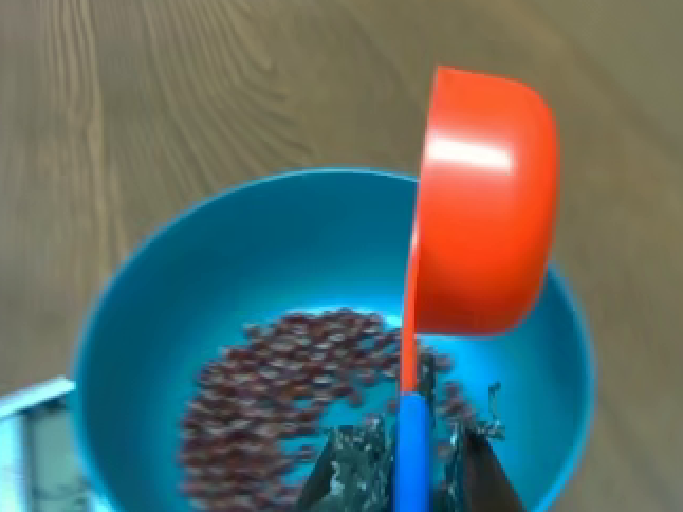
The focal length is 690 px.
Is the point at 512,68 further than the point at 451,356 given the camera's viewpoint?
Yes

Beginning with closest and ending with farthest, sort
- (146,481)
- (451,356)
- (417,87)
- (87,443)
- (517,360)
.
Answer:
(87,443) < (146,481) < (517,360) < (451,356) < (417,87)

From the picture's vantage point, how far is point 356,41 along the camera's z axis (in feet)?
1.811

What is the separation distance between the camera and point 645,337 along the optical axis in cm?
35.5

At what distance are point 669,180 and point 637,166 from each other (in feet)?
0.077

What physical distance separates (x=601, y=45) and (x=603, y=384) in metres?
0.306

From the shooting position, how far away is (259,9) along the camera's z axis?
581 millimetres

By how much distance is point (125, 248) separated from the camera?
0.398 meters

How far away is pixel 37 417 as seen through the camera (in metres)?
0.309

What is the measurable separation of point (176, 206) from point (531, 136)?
321mm

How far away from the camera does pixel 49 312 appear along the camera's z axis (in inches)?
14.51

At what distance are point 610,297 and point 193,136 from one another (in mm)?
283

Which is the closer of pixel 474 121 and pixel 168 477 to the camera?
pixel 474 121

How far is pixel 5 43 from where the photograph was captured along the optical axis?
1.762ft

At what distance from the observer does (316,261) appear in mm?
307

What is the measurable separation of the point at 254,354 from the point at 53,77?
1.041 ft

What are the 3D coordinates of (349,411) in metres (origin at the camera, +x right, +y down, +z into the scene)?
(0.005, 0.062, 0.282)

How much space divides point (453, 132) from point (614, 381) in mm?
255

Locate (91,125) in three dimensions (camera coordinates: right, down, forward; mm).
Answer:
(-161, -86, 471)

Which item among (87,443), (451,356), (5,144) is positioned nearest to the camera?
(87,443)

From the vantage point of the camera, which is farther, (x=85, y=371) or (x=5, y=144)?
(x=5, y=144)

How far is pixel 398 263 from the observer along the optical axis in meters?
0.302

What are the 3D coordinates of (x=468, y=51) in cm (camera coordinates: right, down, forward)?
(10.5, -16.7, 54.7)
